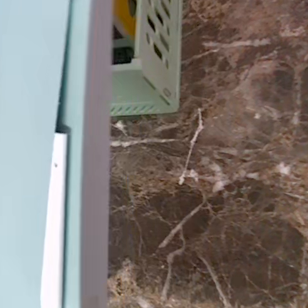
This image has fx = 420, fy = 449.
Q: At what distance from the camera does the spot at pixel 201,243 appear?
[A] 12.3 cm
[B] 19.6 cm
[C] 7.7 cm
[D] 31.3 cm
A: D
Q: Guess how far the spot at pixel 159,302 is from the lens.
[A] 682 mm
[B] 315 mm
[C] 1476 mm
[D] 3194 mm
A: B
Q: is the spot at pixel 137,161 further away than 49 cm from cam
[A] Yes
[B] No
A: B
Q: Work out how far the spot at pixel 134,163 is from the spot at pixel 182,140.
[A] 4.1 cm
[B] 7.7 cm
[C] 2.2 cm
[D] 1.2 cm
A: A
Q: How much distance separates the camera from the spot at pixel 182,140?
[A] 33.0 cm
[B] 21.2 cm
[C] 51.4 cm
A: A
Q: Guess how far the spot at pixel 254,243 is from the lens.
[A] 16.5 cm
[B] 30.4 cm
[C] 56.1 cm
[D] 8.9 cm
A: B
